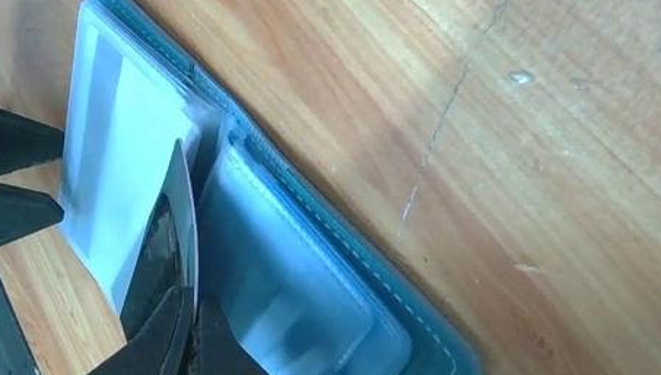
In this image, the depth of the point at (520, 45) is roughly 10.6 centimetres.
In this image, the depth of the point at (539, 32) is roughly 10.3 centimetres.
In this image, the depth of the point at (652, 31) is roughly 9.3 centimetres.
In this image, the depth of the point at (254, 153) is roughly 14.8 centimetres.
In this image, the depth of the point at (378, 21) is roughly 12.3 centimetres.
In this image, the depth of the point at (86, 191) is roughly 20.2 centimetres.
